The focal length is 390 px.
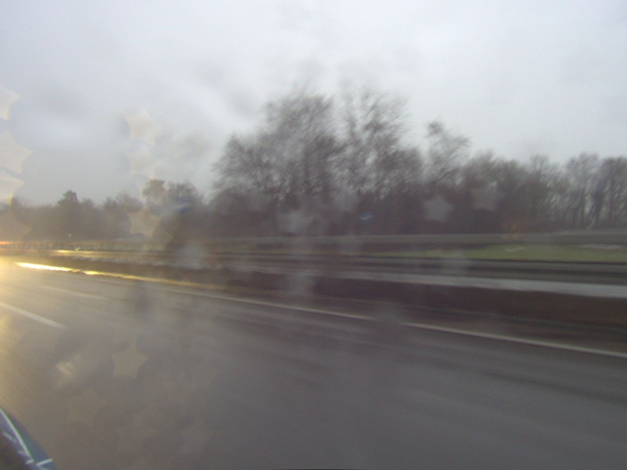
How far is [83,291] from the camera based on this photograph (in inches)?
453

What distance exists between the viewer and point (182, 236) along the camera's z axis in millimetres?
63743

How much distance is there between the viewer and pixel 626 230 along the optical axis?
20.3 ft

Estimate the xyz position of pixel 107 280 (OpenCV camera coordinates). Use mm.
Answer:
(-7806, 1684, 15064)

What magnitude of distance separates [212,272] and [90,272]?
7.05 m

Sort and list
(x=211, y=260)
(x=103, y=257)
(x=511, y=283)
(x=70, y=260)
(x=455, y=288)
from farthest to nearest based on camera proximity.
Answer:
(x=70, y=260) > (x=103, y=257) > (x=211, y=260) > (x=455, y=288) > (x=511, y=283)

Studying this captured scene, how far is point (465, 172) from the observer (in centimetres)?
793

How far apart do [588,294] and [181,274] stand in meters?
12.3

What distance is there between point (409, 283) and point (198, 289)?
637cm

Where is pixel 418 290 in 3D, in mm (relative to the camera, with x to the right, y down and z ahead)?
(2269, 1165, 8406)

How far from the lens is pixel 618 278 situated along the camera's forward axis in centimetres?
612

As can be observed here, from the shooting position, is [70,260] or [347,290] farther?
[70,260]

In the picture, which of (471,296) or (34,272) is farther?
(34,272)

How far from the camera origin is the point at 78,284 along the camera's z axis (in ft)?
43.8

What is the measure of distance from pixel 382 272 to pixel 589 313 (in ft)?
13.3

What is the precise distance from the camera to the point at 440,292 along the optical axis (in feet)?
26.2

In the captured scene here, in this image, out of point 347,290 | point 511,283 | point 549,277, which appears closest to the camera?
point 549,277

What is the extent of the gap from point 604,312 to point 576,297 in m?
1.01

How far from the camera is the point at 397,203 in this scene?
152 feet

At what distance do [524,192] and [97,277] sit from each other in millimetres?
16077

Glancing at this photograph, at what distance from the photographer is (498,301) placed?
7.14 metres

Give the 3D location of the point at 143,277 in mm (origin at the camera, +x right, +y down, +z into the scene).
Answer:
(-6161, 1521, 14371)

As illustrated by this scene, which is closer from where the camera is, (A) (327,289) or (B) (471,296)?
(B) (471,296)
